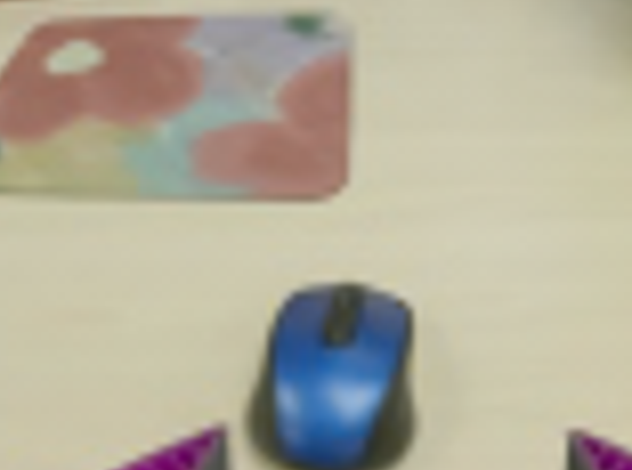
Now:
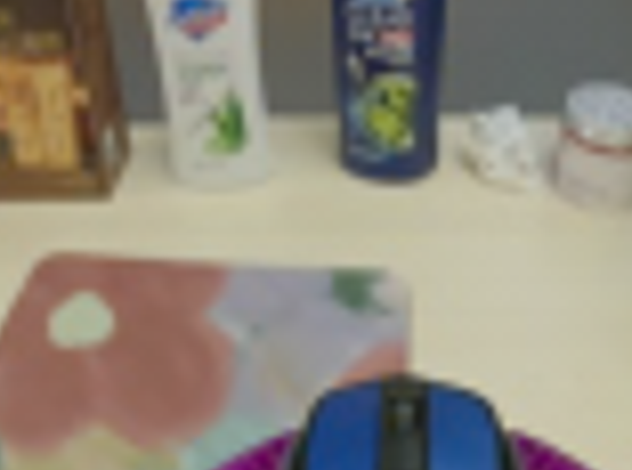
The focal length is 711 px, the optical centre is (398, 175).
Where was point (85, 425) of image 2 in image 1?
[76, 119]
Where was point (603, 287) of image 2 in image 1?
[516, 29]
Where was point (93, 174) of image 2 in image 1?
out of view
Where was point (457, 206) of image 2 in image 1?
out of view
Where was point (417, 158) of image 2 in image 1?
out of view
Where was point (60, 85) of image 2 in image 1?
out of view
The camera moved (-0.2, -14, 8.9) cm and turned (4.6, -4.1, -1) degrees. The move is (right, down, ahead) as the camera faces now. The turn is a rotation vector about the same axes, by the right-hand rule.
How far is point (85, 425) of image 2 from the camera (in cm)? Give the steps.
Match in image 1: (76, 119)
Lens distortion: too large to triangulate
Depth ≈ 34.1 cm
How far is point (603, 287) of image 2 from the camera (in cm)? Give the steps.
Match in image 1: (516, 29)
Lens distortion: too large to triangulate
Depth ≈ 44.2 cm
